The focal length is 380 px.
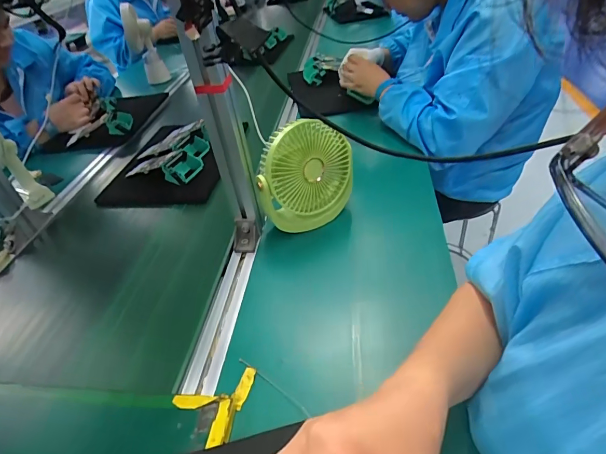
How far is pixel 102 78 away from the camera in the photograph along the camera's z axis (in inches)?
50.65

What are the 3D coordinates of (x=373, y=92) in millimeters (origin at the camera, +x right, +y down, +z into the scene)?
(178, -340, 961)

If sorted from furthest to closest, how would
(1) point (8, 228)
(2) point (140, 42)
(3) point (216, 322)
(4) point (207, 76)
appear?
(2) point (140, 42) → (1) point (8, 228) → (3) point (216, 322) → (4) point (207, 76)

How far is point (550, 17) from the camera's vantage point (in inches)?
29.11

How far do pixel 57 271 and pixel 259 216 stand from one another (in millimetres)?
443

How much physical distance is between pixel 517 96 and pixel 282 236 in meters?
0.581

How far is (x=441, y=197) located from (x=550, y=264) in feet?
2.363

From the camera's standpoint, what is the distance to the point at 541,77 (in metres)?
0.812

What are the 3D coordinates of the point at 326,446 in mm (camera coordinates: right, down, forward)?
(13, 128, 221)

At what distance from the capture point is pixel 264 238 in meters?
0.645

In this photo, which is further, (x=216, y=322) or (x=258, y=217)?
(x=258, y=217)

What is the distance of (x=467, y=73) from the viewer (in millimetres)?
739

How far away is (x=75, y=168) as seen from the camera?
106.0 centimetres

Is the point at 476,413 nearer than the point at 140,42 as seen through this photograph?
Yes

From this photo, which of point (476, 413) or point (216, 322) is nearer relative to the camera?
point (476, 413)

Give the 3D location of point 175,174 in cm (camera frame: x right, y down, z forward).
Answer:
(-26.2, -10.9, 78.2)

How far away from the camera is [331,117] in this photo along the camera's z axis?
38.39 inches

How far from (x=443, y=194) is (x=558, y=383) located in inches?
29.28

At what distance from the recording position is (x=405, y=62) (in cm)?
103.3

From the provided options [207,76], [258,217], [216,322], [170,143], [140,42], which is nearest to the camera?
[207,76]

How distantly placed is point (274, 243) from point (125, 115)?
0.679 meters

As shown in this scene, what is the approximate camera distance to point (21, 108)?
3.794ft

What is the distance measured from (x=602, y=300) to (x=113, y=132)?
1.090 meters
